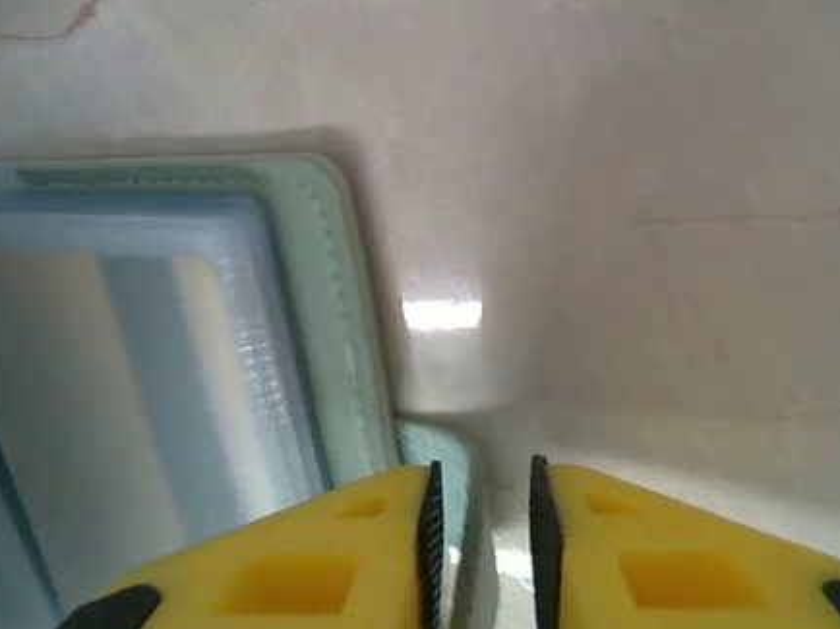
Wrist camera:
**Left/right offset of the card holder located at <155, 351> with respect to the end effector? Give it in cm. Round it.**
5 centimeters left.

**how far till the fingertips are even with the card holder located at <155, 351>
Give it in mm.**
Looks like 24 millimeters.

